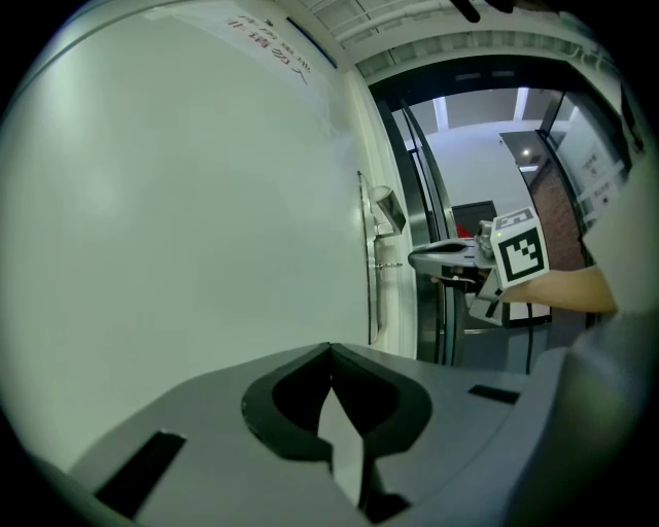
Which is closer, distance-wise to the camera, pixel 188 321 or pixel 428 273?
pixel 188 321

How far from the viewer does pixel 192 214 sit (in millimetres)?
69

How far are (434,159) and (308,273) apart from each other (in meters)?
0.861

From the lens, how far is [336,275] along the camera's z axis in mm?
182

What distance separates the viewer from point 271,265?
113 mm

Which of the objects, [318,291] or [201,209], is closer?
[201,209]

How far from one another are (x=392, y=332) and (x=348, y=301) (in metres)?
0.176

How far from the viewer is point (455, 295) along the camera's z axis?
0.474 metres

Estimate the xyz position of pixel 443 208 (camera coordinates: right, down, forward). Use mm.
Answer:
(462, -231, 526)

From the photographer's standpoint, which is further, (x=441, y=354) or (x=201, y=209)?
(x=441, y=354)

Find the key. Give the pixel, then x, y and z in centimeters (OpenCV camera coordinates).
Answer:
(390,265), at (12.4, 0.0, 30.0)

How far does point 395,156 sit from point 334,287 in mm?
764

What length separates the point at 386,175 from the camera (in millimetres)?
356

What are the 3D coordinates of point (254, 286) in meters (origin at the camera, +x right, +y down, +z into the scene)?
(-0.051, 0.015, 0.100)

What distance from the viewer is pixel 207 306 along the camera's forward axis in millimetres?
73

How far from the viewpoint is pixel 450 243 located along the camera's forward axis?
216mm

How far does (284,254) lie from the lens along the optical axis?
0.124 meters

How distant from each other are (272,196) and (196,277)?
8.5 centimetres
